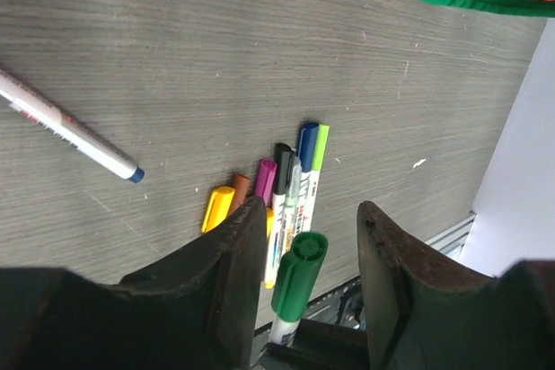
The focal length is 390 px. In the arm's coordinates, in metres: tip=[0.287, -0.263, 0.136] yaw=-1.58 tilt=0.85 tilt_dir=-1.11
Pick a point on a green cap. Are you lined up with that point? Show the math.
Green cap: pixel (298, 266)
Where the gripper would land if lowered vertically: (162, 115)
Error right in the image ≈ -0.026 m (as if seen from straight overhead; perspective puts the point's pixel right of the landing spot)
Error up in the image ≈ 0.001 m
Image right, in the arm's axes = (cos(yaw), sin(yaw)) = (cos(-1.58), sin(-1.58)) = (-0.009, -1.000)
Image up, in the arm's axes = (-sin(yaw), cos(yaw)) = (1.000, -0.009)
Move = error right * image right + error up * image up = -0.026 * (-0.009, -1.000) + 0.001 * (1.000, -0.009) = (0.001, 0.026) m
Target = tip + move = (0.287, -0.263) + (0.001, 0.026) = (0.288, -0.237) m
Distance to move = sqrt(0.001^2 + 0.026^2) = 0.026 m
Lined up (within 0.02 m)? 0.026 >= 0.02, so no
